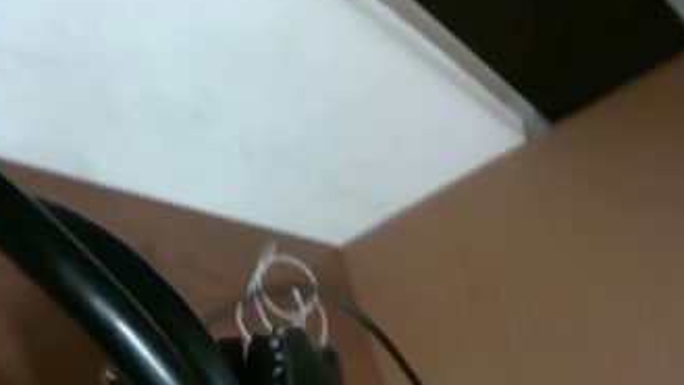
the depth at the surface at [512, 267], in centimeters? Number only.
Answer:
102.6
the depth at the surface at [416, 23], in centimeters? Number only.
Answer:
72.0
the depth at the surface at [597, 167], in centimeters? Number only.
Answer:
99.4
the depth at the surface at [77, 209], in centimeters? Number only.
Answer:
69.9
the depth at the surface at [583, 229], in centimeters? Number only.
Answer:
98.7
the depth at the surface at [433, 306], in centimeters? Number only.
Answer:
107.6
